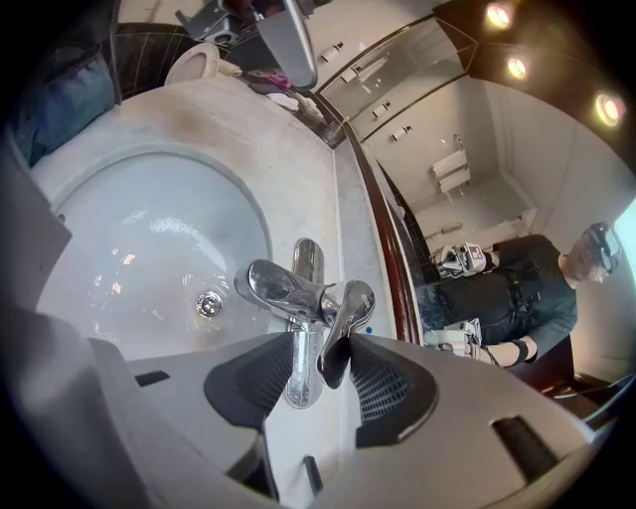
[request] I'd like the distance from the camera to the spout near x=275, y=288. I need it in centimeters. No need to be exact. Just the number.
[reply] 11
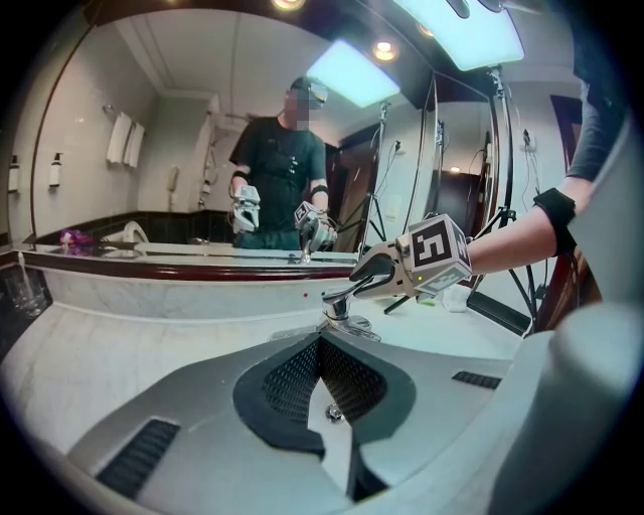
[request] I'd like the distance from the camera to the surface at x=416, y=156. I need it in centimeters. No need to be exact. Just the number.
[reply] 83
